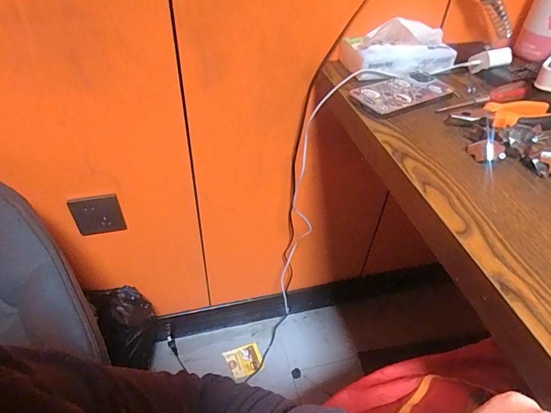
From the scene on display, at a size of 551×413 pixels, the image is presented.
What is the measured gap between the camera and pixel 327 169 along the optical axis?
0.740 meters

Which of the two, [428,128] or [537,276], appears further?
[428,128]

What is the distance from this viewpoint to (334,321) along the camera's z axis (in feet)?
3.522

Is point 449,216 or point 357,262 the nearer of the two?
point 449,216

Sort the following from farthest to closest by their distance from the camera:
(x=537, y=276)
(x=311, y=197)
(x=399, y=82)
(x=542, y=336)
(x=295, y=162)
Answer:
(x=311, y=197) > (x=295, y=162) > (x=399, y=82) > (x=537, y=276) > (x=542, y=336)

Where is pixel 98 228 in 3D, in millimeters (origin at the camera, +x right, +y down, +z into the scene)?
(-361, 46, 777)

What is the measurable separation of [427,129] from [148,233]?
722mm

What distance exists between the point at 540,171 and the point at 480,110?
107 mm

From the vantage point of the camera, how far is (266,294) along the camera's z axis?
3.357ft

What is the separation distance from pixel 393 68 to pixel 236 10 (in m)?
0.229

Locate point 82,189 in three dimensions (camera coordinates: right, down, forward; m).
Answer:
(-0.419, -0.036, 0.824)

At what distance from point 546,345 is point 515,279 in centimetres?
5.6

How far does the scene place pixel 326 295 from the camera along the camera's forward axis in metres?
1.084

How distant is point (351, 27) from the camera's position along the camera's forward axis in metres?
0.548

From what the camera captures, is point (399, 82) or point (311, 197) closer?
point (399, 82)

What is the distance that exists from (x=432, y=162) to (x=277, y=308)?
747mm

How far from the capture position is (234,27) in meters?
0.479

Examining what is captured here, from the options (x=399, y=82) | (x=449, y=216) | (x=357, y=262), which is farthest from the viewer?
(x=357, y=262)

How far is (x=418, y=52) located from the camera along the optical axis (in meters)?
0.532

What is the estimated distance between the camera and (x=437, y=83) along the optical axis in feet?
1.726

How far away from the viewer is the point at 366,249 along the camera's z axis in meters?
0.970

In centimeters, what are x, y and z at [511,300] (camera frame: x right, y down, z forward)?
(18.4, 7.4, 30.2)

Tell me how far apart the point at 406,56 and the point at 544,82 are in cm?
16.8
